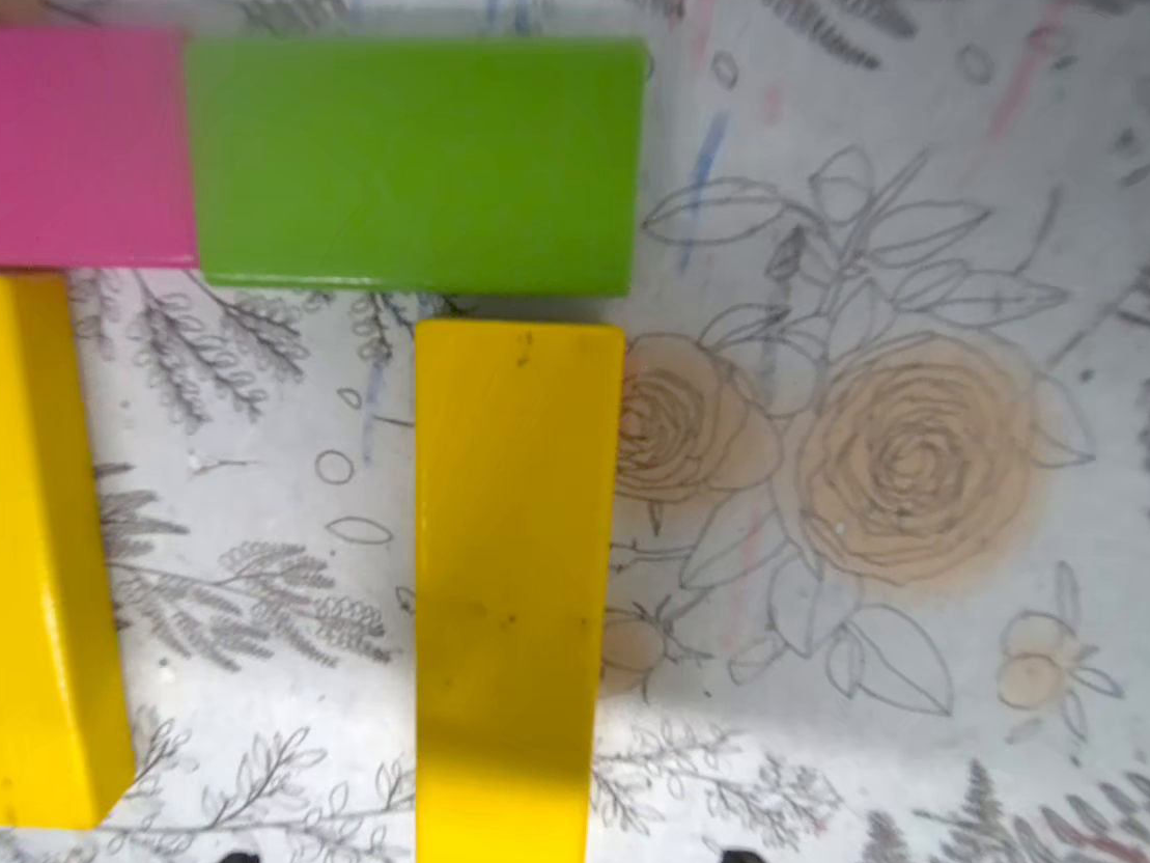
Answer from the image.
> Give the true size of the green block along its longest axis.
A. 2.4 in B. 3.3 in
A
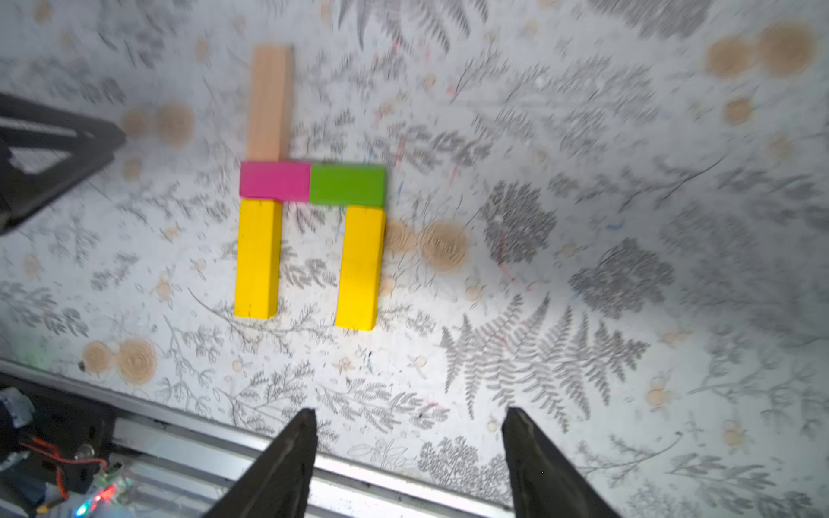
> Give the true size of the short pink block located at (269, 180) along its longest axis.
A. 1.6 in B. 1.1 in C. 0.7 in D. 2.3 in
D
